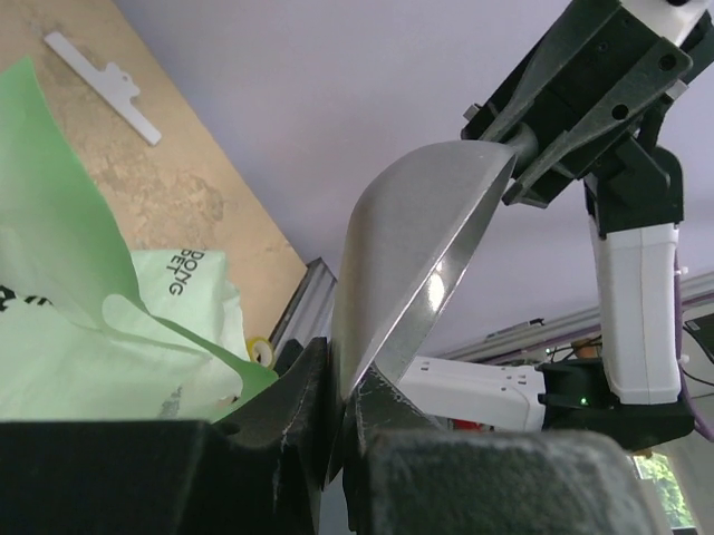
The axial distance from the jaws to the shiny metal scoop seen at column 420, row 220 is 9 millimeters.
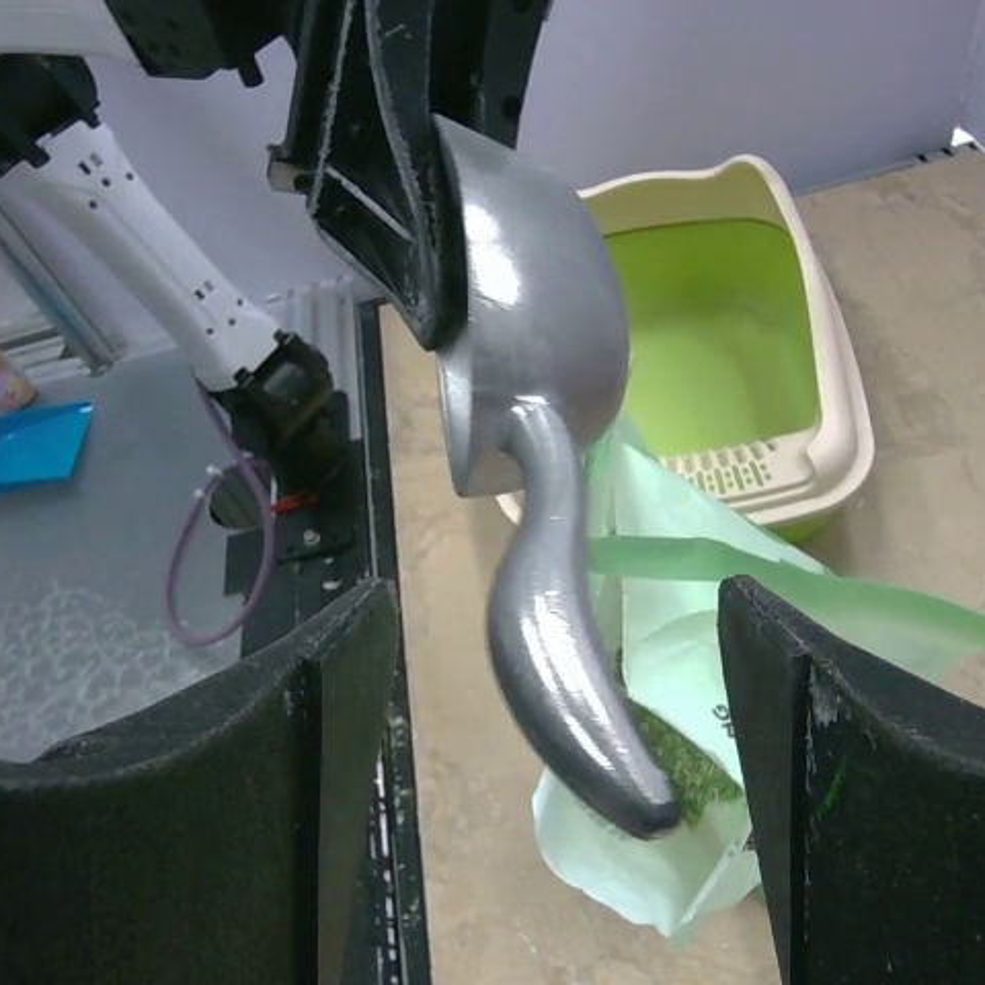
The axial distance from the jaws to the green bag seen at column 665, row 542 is 106 millimeters.
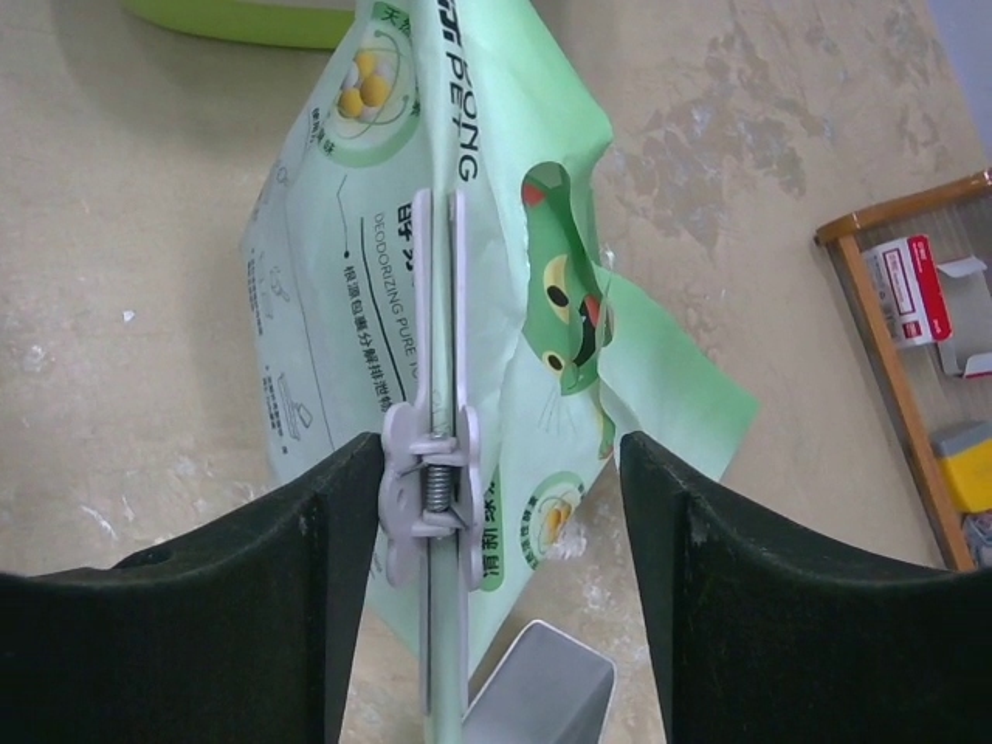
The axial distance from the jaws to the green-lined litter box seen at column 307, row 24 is 256 millimeters.
